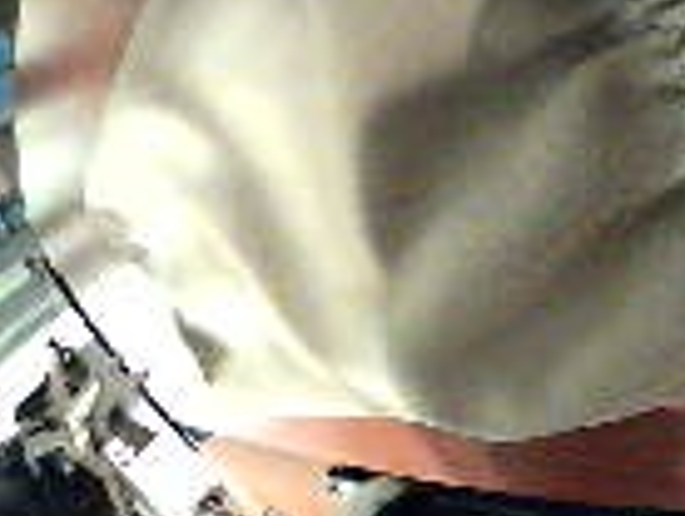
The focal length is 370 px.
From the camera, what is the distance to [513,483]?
0.201 meters

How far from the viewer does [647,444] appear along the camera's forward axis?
0.128 m

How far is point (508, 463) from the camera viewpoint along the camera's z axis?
196 mm

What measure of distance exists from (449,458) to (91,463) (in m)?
0.248

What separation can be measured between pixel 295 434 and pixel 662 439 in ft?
1.143

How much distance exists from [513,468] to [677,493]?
0.332 ft

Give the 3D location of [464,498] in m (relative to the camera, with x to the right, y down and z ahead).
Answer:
(0.137, 0.269, 0.351)

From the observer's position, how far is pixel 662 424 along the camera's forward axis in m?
0.120

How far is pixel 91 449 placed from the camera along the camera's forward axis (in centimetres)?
20.0

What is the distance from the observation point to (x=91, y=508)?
18.6cm

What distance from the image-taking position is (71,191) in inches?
16.69

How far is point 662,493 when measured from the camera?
130mm

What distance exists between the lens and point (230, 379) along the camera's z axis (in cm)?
31.2

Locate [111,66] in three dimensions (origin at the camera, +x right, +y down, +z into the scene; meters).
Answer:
(-0.168, -0.146, 0.242)

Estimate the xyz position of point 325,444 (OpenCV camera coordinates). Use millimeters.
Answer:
(-20, 186, 346)
